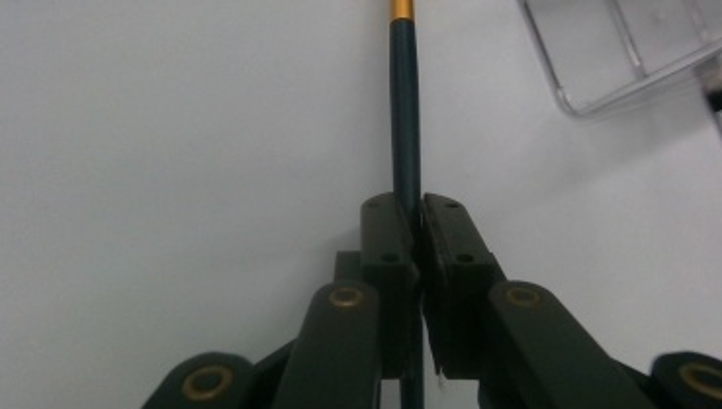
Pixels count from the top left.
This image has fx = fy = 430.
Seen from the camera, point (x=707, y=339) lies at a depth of 0.151 m.
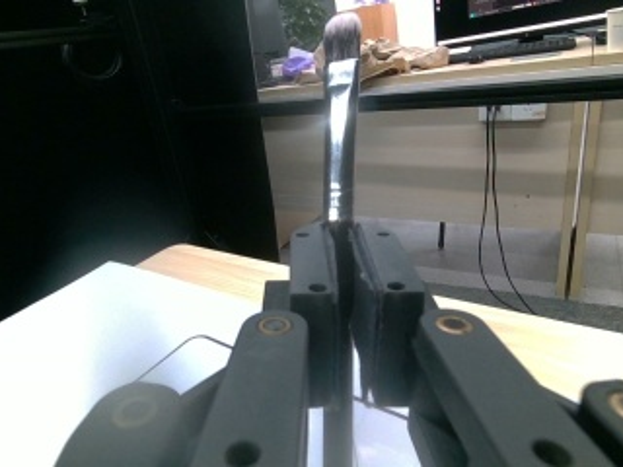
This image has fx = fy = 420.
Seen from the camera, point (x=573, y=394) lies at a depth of 0.280 m.
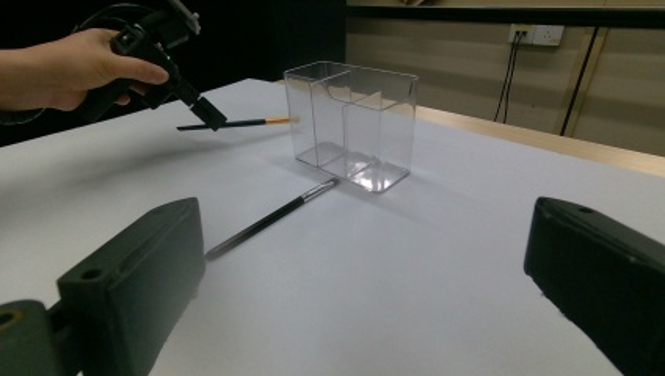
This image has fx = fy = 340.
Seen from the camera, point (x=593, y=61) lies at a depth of 1.195 m.
